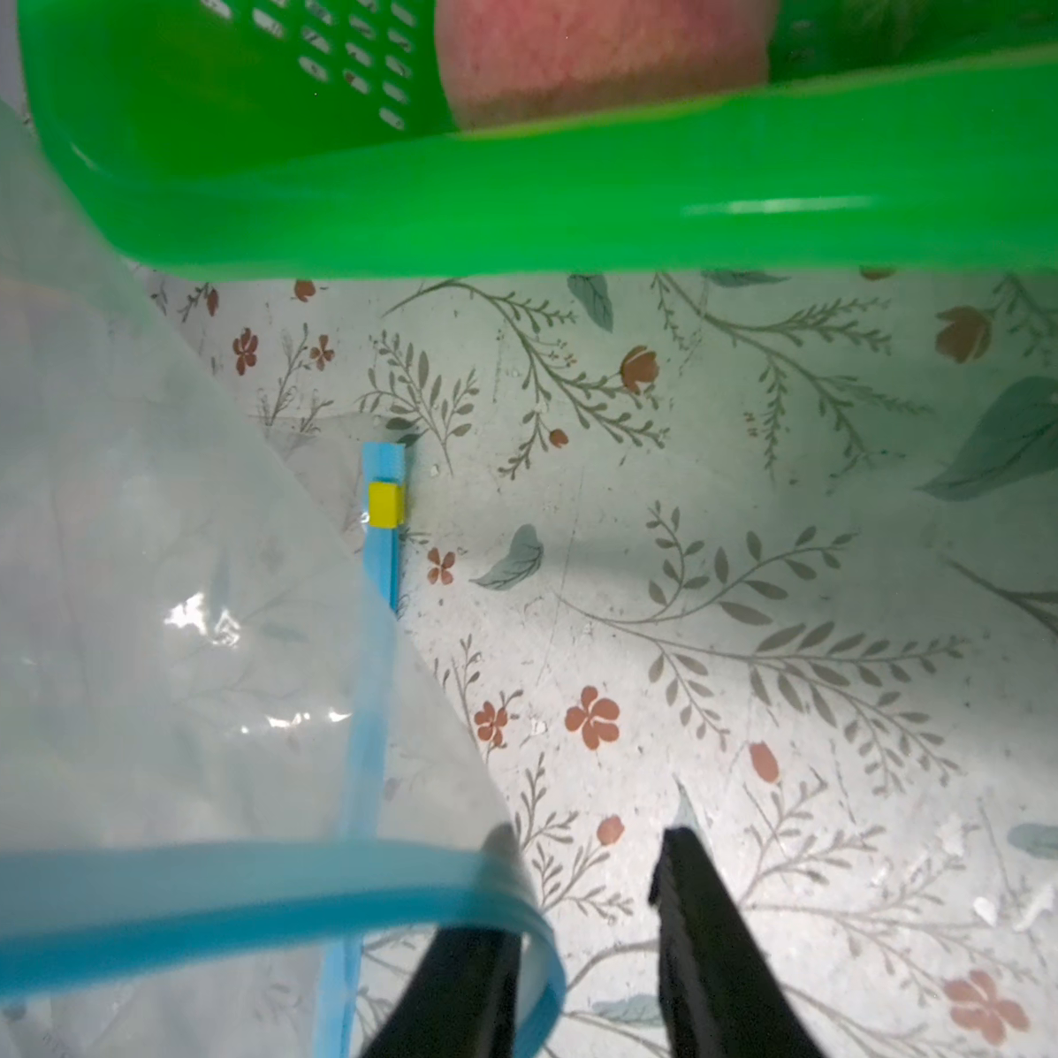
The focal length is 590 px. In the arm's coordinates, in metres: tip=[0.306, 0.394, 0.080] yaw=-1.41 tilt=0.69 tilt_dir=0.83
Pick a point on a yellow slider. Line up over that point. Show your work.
Yellow slider: at (385, 505)
Going straight down, the gripper lands at: (716, 746)
Gap right in the picture ≈ -0.111 m
Gap up in the picture ≈ 0.061 m
Picture right, in the arm's axes = (cos(yaw), sin(yaw)) = (cos(-1.41), sin(-1.41)) = (0.160, -0.987)
Picture up, in the arm's axes = (-sin(yaw), cos(yaw)) = (0.987, 0.160)
Move = gap right × picture right + gap up × picture up = -0.111 × (0.160, -0.987) + 0.061 × (0.987, 0.160) = (0.042, 0.119) m
Target = tip + move = (0.306, 0.394) + (0.042, 0.119) = (0.348, 0.513) m
Distance to move = √(0.042² + 0.119²) = 0.126 m
Already lined up (within 0.02 m)? 0.126 ≥ 0.02, so no
